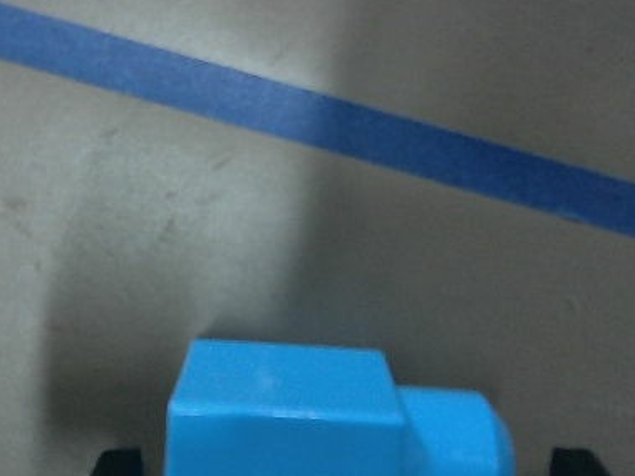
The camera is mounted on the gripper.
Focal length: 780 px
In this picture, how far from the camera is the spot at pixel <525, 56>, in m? 0.143 m
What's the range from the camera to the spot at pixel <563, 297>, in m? 0.153 m
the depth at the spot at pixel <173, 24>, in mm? 139 mm
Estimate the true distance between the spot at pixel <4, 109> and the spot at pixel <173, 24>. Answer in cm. 3.5 cm
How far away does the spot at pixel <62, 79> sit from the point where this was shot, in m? 0.140 m
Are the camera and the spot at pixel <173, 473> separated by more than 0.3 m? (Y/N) N
